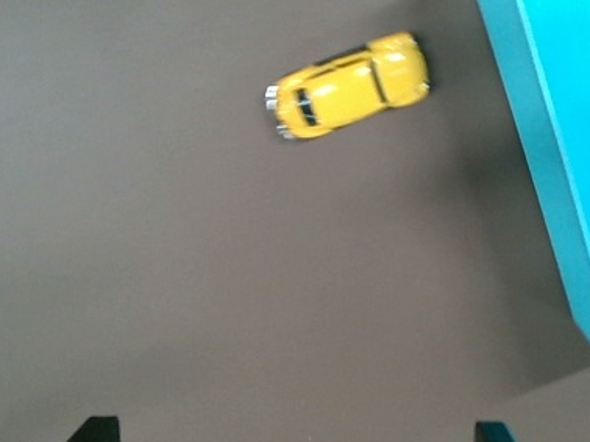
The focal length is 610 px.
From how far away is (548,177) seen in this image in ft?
1.33

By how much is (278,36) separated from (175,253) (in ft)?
0.60

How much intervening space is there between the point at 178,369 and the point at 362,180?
0.712 feet

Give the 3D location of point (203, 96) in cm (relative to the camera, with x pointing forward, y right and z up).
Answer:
(44.3, -6.5, 9.1)

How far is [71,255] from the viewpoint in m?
0.48

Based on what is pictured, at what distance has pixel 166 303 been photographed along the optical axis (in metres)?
0.49

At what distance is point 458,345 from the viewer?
1.646 feet

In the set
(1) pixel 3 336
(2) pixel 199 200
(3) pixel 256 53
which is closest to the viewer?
(3) pixel 256 53

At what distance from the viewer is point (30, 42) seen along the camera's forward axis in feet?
1.42

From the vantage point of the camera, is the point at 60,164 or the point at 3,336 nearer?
the point at 60,164

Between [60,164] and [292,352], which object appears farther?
[292,352]

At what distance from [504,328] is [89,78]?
1.244 ft

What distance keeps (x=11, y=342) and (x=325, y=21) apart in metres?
0.35

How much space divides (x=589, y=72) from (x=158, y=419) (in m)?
0.44

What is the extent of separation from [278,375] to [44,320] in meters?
0.19

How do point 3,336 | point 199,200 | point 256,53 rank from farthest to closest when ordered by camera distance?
point 3,336
point 199,200
point 256,53

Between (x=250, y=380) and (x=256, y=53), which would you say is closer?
(x=256, y=53)

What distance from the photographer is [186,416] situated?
1.704ft

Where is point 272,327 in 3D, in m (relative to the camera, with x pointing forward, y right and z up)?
(0.496, -0.018, -0.086)

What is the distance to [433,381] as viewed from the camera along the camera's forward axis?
0.51 metres

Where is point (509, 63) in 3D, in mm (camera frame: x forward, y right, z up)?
(393, 144, 106)

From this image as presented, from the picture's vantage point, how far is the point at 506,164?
457mm

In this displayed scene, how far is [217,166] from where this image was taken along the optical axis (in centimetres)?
45.8
